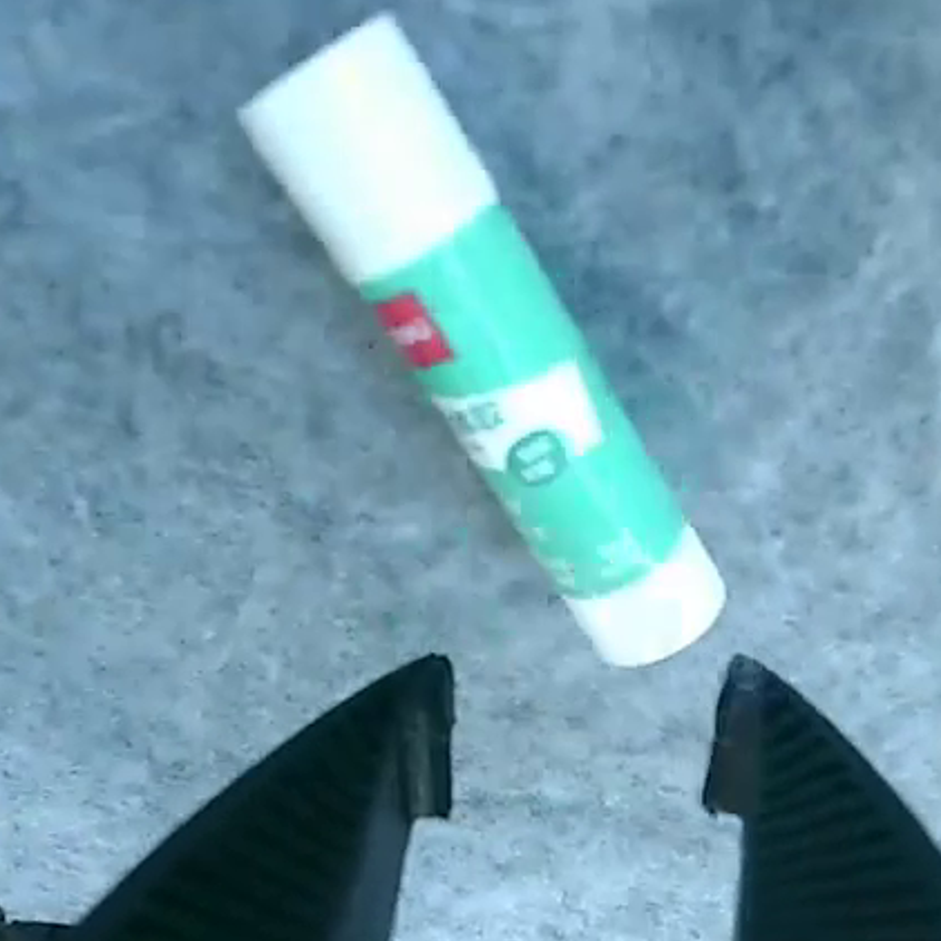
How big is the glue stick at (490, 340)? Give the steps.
True size ≈ 8.5 cm
Opposite edges: (309, 59), (685, 644)
Size in pixels = √((685 - 309)² + (644 - 59)²) = 695 px
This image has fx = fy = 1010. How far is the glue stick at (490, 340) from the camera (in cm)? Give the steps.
Depth = focal length · true size / size in pixels = 1010 · 8.5 / 695 = 12.4 cm
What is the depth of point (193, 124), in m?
0.121
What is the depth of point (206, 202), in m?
0.127
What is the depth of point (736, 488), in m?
0.144
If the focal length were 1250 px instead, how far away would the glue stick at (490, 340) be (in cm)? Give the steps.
Depth = focal length · true size / size in pixels = 1250 · 8.5 / 695 = 15.3 cm
